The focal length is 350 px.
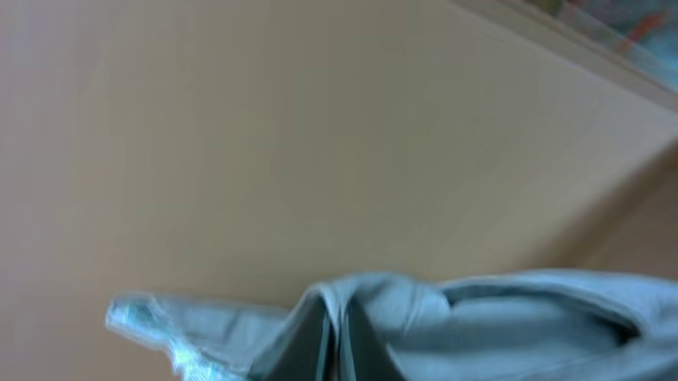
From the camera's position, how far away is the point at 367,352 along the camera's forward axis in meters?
0.063

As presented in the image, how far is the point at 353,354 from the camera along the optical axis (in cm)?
6.3

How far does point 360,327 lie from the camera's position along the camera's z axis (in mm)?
73

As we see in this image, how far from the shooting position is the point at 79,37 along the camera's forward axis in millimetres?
254

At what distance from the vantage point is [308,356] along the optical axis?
0.062 meters

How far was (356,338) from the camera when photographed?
0.224ft
